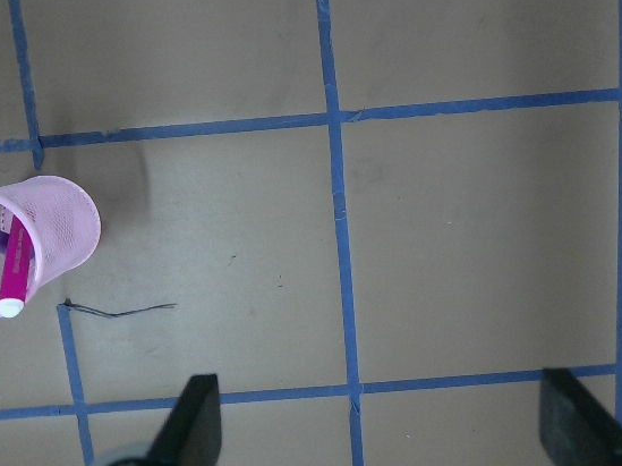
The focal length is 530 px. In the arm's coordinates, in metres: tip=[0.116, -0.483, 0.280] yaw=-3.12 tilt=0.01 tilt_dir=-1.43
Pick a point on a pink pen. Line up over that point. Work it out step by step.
Pink pen: pixel (14, 279)
Spot straight below the gripper: (353, 229)
Error right in the picture ~ -0.228 m
Error up in the picture ~ -0.013 m
Picture right, in the arm's axes = (cos(yaw), sin(yaw)) = (cos(-3.12), sin(-3.12)) = (-1.000, -0.022)
Picture up, in the arm's axes = (-sin(yaw), cos(yaw)) = (0.022, -1.000)
Move = error right * picture right + error up * picture up = -0.228 * (-1.000, -0.022) + (-0.013) * (0.022, -1.000) = (0.228, 0.018) m
Goal = tip + move = (0.116, -0.483) + (0.228, 0.018) = (0.344, -0.465) m
Length of the move = sqrt(0.228**2 + 0.018**2) = 0.229 m
Lined up to begin with (within 0.02 m)? 0.229 >= 0.02, so no
